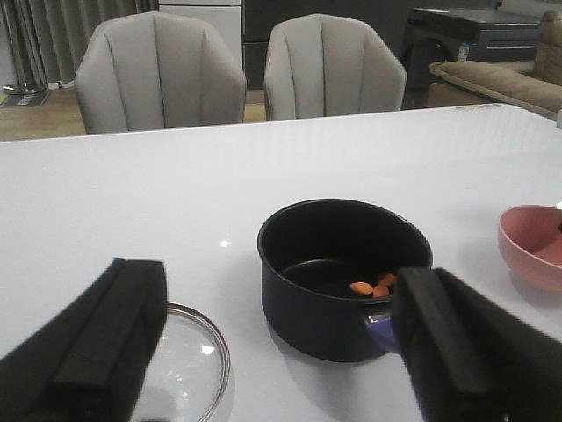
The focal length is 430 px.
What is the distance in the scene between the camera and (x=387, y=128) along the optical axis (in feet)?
3.135

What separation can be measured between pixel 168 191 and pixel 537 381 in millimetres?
657

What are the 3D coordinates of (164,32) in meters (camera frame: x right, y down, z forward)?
(-0.352, -0.475, 1.300)

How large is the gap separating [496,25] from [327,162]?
1567mm

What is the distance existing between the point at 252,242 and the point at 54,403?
49.8cm

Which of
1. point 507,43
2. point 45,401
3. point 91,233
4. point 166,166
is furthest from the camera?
point 507,43

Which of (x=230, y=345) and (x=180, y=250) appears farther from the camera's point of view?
(x=180, y=250)

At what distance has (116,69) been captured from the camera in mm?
1249

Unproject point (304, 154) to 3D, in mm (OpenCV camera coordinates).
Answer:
(43, -72, 826)

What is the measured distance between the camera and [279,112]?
132.8 cm

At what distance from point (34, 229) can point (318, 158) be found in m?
0.475

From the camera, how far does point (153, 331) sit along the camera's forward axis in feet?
0.321

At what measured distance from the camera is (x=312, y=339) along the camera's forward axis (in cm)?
39.7

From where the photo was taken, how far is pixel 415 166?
0.789 metres

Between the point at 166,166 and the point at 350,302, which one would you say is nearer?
the point at 350,302

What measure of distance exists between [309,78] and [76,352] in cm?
139.8

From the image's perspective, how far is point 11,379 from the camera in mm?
68

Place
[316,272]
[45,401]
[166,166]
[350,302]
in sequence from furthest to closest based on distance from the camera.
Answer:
1. [166,166]
2. [316,272]
3. [350,302]
4. [45,401]

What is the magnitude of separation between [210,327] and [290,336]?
0.083 meters

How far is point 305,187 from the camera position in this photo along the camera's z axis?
2.321ft

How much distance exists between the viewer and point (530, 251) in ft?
1.775

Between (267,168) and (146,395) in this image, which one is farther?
(267,168)

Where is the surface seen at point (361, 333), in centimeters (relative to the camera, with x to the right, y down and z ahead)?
(6.9, 12.4, 37.8)
